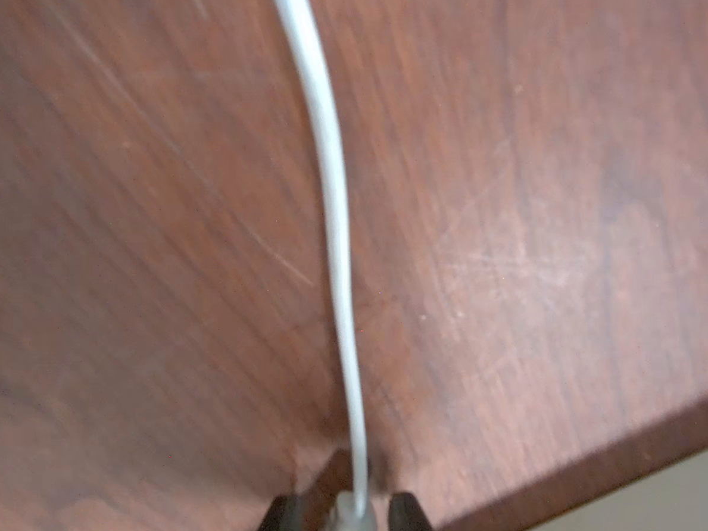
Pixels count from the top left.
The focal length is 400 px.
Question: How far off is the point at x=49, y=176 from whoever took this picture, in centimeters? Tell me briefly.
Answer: The point at x=49, y=176 sits 7 centimeters from the camera.

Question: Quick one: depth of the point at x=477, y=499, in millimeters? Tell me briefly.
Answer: The point at x=477, y=499 has a depth from the camera of 106 millimeters.

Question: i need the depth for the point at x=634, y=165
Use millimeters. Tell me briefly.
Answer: Looking through the camera, the point at x=634, y=165 is about 75 millimeters away.

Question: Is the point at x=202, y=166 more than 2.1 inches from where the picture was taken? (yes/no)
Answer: yes

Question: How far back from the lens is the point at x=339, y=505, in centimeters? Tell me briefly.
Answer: In camera coordinates, the point at x=339, y=505 has a depth of 10 centimeters.

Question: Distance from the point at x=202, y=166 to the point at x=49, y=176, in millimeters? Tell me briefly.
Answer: The point at x=49, y=176 and the point at x=202, y=166 sit about 27 millimeters from each other.

